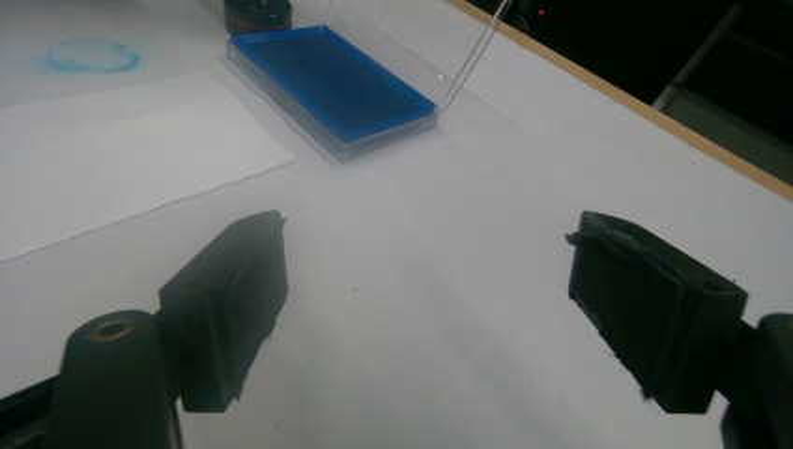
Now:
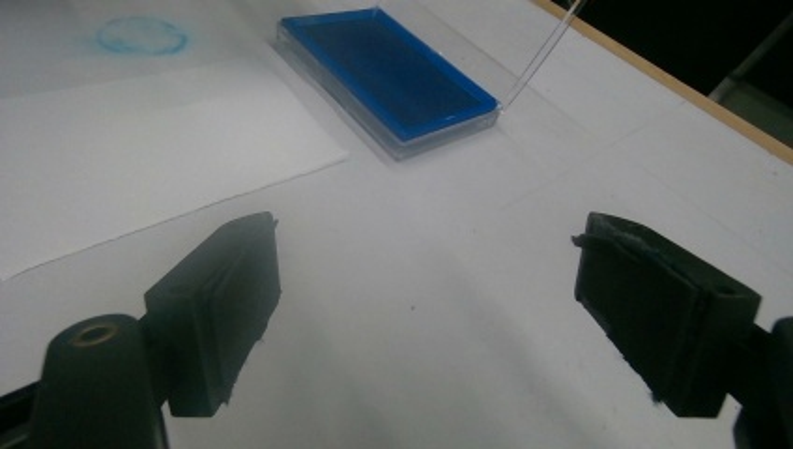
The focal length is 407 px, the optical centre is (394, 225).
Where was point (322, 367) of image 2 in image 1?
[267, 345]
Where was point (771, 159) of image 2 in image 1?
[690, 151]
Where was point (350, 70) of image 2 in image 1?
[296, 81]
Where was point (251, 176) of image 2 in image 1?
[201, 180]
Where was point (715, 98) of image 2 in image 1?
[659, 103]
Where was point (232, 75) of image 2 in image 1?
[183, 90]
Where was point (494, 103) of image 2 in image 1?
[433, 107]
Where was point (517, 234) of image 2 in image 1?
[454, 222]
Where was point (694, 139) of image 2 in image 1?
[622, 135]
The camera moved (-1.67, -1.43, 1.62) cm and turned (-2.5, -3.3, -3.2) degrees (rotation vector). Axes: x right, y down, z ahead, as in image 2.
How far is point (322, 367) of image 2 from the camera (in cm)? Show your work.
Match in image 1: (267, 345)
Lens distortion: small
With the camera's turn undone = (267, 345) rotated by (2.5, 3.3, 3.2) degrees = (288, 318)
Parallax in y = 318 - 367 = -49 px
Pixels from centre = 318 - 225 = 93 px
Depth = (focal length × move down - pixels from centre × move ahead) / parallax = (407 × (-1.43) - 93 × 1.62) / (-49) = (-582.01 - 150.66) / (-49) = -732.67 / (-49) = 15.0 cm
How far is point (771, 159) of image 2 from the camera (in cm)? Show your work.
Match in image 1: (690, 151)
Lens distortion: small
With the camera's turn undone = (690, 151) rotated by (2.5, 3.3, 3.2) degrees = (735, 147)
Parallax in x = 735 - 771 = -36 px
Pixels from centre = 735 - 394 = 341 px
Depth = (focal length × move right - pixels from centre × move ahead) / parallax = (407 × (-1.67) - 341 × 1.62) / (-36) = (-679.69 - 552.42) / (-36) = -1232.11 / (-36) = 34.2 cm
